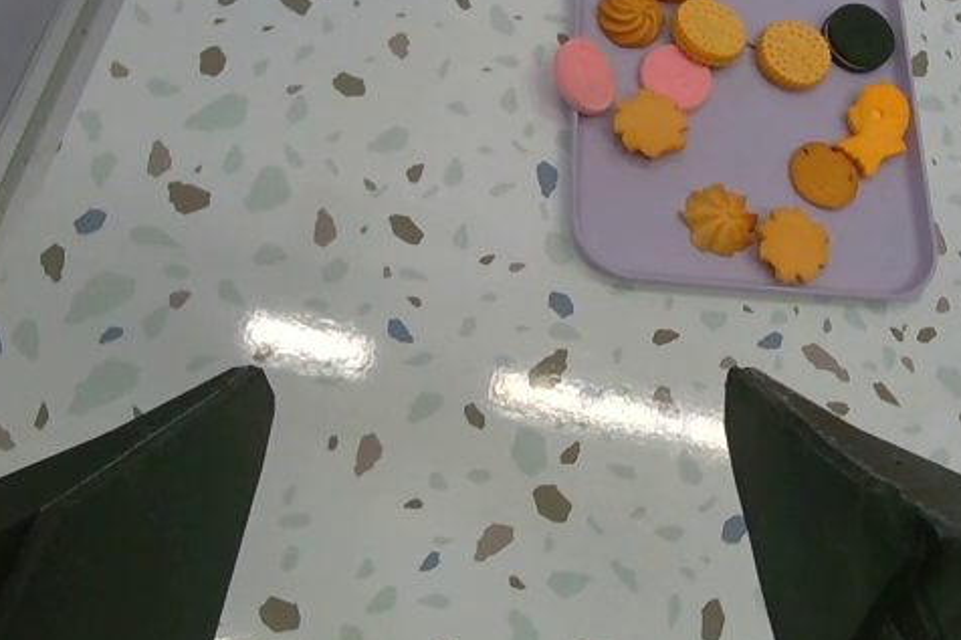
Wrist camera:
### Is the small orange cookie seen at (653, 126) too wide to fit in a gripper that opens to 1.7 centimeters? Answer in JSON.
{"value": true}

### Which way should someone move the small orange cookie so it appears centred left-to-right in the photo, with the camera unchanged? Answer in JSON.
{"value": "left"}

